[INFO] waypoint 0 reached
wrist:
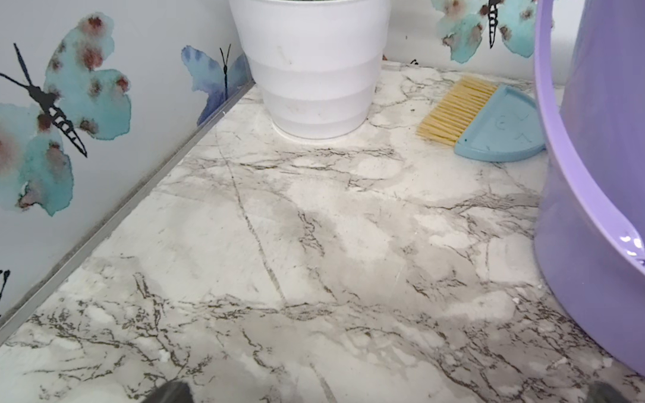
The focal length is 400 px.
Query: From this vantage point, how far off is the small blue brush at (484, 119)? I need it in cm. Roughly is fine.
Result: 34 centimetres
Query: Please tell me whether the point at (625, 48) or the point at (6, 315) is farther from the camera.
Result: The point at (6, 315)
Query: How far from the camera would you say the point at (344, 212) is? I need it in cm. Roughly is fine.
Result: 28 centimetres
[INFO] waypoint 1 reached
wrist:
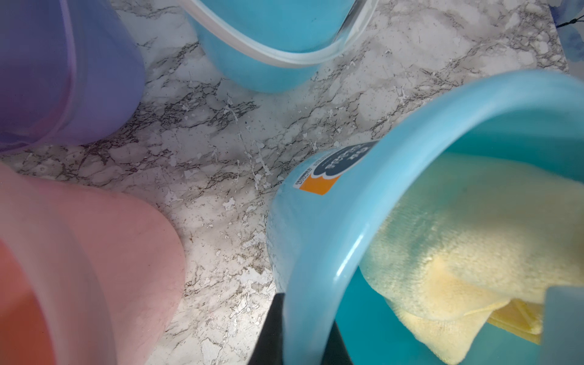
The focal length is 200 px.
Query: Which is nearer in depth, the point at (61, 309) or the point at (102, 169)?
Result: The point at (61, 309)
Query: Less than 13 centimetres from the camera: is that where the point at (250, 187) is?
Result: No
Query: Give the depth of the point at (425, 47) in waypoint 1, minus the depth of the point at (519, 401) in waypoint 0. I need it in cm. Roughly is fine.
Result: 13 centimetres
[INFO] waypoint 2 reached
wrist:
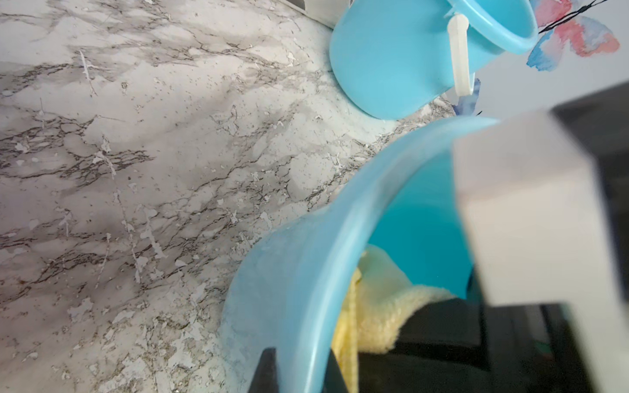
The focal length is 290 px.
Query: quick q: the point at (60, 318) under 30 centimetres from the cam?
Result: Yes
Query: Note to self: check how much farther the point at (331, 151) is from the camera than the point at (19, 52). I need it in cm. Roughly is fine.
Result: 15 centimetres
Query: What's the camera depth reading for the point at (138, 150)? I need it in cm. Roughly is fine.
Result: 25 centimetres
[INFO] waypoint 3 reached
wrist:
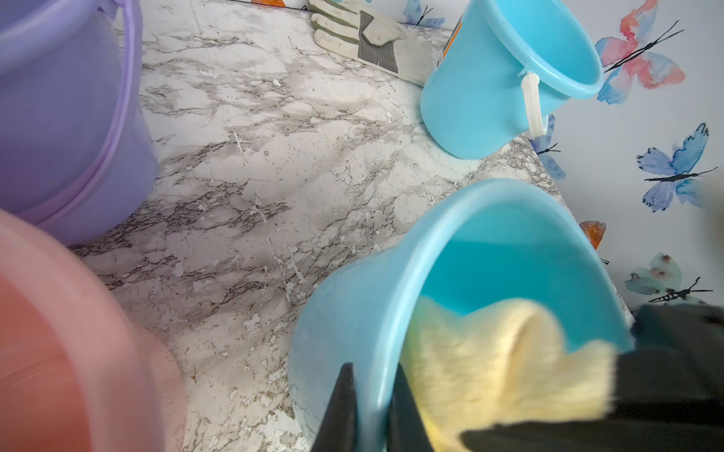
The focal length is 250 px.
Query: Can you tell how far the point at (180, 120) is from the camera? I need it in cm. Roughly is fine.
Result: 30 centimetres
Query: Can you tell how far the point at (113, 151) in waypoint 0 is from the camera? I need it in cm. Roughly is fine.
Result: 36 centimetres
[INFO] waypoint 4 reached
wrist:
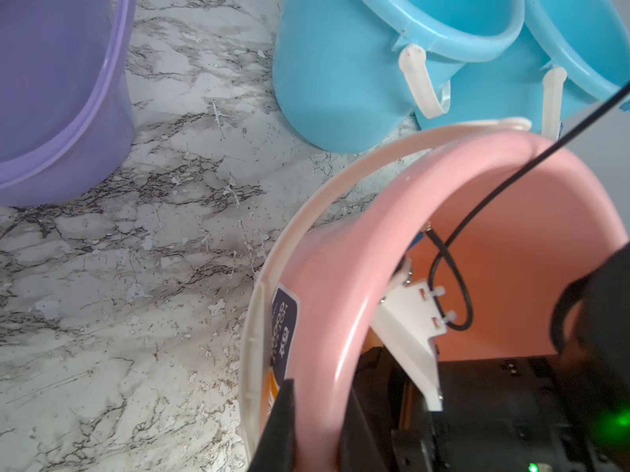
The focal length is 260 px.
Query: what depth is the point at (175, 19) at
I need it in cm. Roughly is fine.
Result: 32 centimetres
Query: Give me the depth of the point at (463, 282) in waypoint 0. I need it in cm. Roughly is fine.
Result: 23 centimetres
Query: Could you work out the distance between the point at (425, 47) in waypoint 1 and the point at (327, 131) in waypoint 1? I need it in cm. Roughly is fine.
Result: 21 centimetres
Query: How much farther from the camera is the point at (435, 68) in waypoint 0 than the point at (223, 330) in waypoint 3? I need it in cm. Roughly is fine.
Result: 18 centimetres
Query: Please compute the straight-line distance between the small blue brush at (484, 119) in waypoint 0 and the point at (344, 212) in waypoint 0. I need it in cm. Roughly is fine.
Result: 16 centimetres
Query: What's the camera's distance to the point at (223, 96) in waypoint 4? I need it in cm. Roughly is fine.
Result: 31 centimetres
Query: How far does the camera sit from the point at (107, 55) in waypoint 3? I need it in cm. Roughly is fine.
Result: 14 centimetres
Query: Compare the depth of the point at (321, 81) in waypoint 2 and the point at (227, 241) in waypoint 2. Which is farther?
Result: The point at (321, 81) in waypoint 2
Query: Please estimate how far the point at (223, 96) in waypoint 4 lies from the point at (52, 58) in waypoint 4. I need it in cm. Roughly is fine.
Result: 20 centimetres
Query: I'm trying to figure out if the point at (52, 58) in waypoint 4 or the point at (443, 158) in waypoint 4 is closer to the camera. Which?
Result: The point at (443, 158) in waypoint 4
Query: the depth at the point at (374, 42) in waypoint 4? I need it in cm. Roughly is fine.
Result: 19 centimetres
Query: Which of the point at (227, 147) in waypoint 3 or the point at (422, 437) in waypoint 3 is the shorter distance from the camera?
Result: The point at (422, 437) in waypoint 3
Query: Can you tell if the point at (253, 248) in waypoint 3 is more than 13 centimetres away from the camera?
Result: Yes
